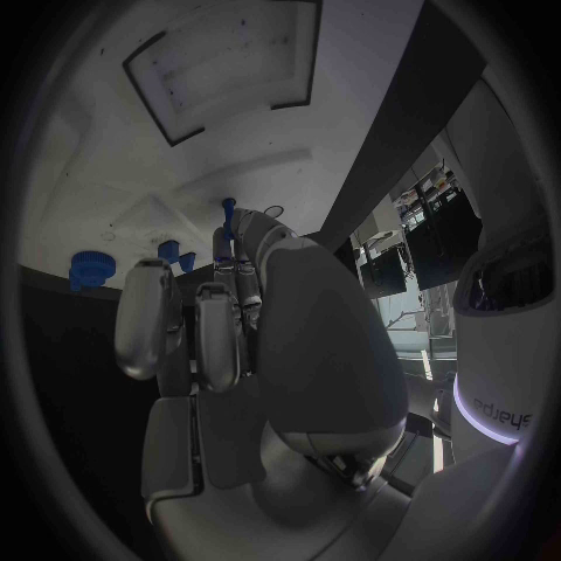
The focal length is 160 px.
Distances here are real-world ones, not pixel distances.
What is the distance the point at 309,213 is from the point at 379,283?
1666 millimetres

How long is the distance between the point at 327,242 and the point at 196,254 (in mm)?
280

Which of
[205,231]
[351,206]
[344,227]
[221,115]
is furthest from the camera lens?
[344,227]

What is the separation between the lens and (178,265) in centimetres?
21.9

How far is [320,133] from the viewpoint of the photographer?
0.301 feet

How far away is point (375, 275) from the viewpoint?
1.517 m

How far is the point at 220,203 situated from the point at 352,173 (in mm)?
136

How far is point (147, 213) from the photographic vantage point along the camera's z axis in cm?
10.1

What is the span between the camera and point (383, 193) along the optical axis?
200mm

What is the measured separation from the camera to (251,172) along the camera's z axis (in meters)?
0.104

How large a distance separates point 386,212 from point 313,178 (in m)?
1.661

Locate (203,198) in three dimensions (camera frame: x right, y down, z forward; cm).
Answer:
(-5.8, -5.3, 11.1)

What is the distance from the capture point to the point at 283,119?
7.7 centimetres

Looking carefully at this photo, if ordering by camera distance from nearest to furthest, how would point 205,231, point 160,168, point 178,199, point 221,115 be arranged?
point 221,115, point 160,168, point 178,199, point 205,231

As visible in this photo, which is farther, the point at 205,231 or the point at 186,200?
the point at 205,231

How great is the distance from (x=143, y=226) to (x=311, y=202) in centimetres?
18.0

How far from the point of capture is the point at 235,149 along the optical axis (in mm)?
87

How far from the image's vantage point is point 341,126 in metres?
0.088

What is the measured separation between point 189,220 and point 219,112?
9.8 centimetres

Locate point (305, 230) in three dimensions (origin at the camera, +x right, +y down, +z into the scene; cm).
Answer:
(4.8, -6.5, 25.2)

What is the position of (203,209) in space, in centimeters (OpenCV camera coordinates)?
(-6.4, -5.0, 12.4)

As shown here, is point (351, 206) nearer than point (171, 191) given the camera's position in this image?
No
